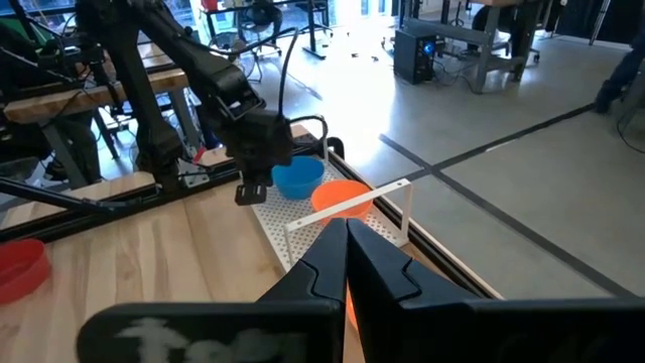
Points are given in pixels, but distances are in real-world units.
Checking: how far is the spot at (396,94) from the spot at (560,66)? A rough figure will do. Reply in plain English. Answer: In the real scene, the spot at (396,94) and the spot at (560,66) are separated by 2.1 metres, point to point.
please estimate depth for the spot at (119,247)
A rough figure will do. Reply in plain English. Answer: The z-distance from the camera to the spot at (119,247) is 0.6 metres.
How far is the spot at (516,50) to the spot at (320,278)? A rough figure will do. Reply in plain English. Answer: The distance from the spot at (516,50) to the spot at (320,278) is 4.3 metres.
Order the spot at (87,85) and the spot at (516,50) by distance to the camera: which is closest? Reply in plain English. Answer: When the spot at (87,85) and the spot at (516,50) are compared by distance to the camera, the closer is the spot at (87,85).
